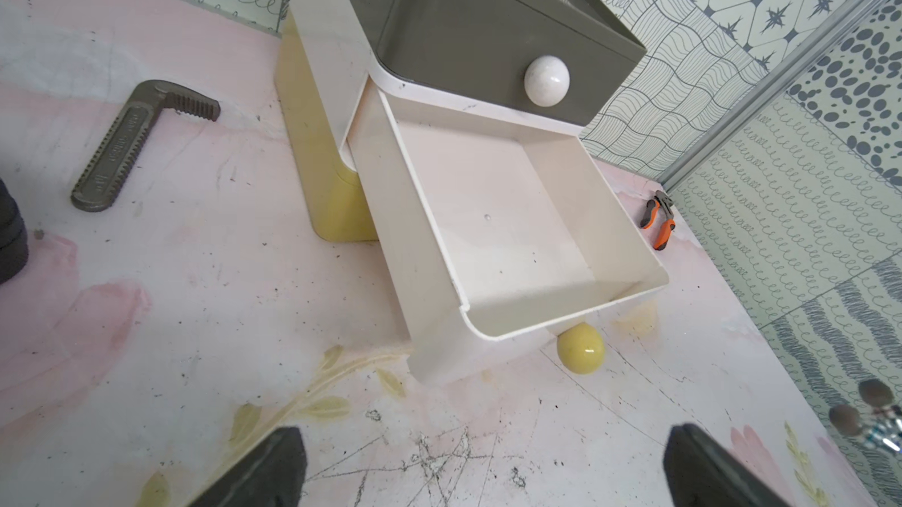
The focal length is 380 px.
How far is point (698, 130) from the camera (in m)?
0.801
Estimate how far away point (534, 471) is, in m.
0.280
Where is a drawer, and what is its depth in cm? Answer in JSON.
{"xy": [517, 247], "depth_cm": 29.7}
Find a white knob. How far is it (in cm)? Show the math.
Pixel: (547, 72)
Opposite edges: (524, 81), (569, 81)
Size in pixels = 569 − 524 = 45 px
Physical size ≈ 2.8 cm
Distance = focal length × physical size ÷ size in pixels = 380 × 2.8 ÷ 45 = 23.6 cm
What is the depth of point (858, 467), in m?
0.591
